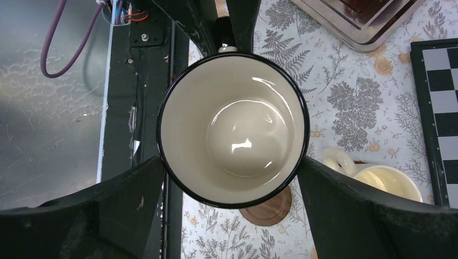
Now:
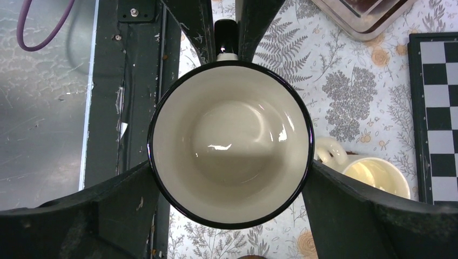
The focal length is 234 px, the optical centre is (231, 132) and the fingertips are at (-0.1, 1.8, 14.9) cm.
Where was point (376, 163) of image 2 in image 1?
[386, 172]
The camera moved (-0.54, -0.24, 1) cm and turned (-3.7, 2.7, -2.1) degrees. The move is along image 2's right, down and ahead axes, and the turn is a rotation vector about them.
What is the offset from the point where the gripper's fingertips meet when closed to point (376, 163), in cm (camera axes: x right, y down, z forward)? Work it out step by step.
Match in image 1: (386, 172)
Lens distortion: small
With the camera's turn undone = (386, 172) rotated by (3.7, -2.7, 2.1) degrees = (368, 161)
Shift in x = 368 - 376 = -8 px, too small to triangulate
Depth ≈ 31.0 cm
Right of the camera ≈ 19.4 cm
Down from the camera ≈ 4.2 cm
Offset = (right, down, depth) - fingertips = (19.4, 4.2, 31.0) - (-0.1, 1.8, 14.9) = (19.5, 2.4, 16.1) cm
If I closed now, would that point be between the fingertips? no
